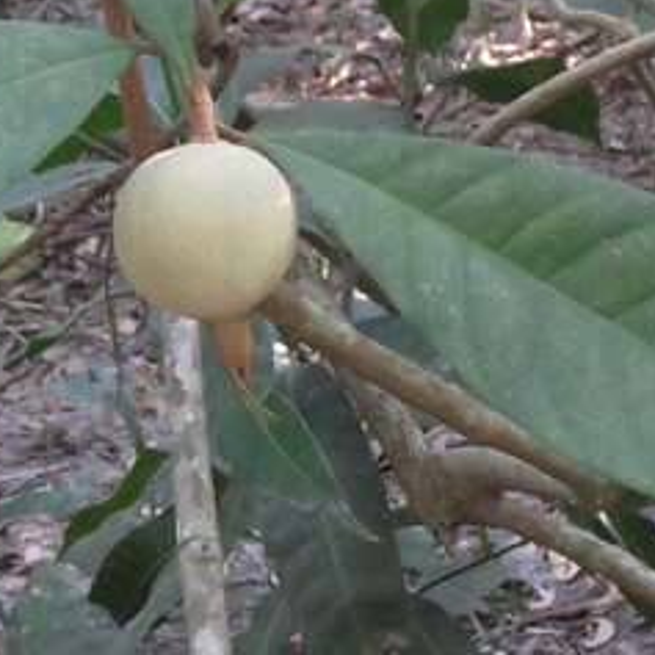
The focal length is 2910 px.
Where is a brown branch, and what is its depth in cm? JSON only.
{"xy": [418, 385], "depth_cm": 76.4}
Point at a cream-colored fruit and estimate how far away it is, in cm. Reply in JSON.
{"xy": [205, 230], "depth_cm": 54.8}
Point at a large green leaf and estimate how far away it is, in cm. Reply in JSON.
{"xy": [603, 321], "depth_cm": 56.9}
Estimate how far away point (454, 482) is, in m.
0.895
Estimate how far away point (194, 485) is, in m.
0.669
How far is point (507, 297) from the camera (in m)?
0.570
